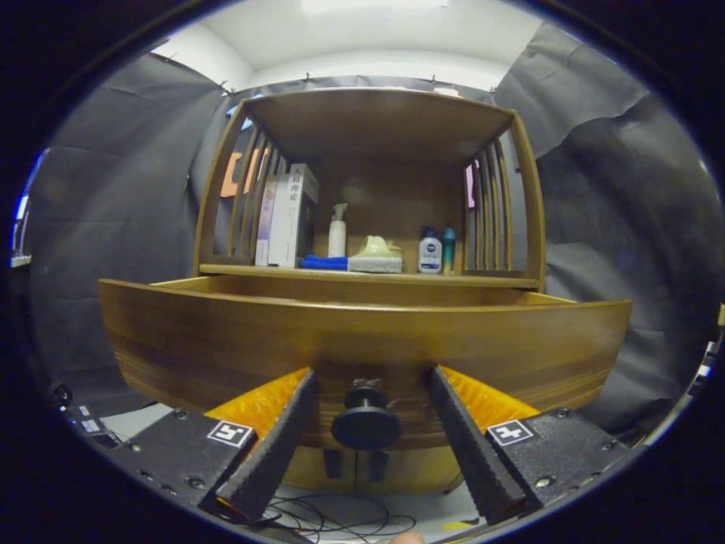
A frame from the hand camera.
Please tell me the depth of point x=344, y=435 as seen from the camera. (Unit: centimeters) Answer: 9.4 cm.
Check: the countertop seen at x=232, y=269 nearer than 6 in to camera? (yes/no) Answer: No.
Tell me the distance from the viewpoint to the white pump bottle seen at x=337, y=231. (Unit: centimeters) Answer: 61.2 cm.
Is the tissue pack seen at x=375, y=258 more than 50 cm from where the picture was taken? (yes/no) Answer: No.
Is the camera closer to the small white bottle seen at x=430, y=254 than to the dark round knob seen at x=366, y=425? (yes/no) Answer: No.
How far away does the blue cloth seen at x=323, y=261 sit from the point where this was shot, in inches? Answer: 20.6 in.
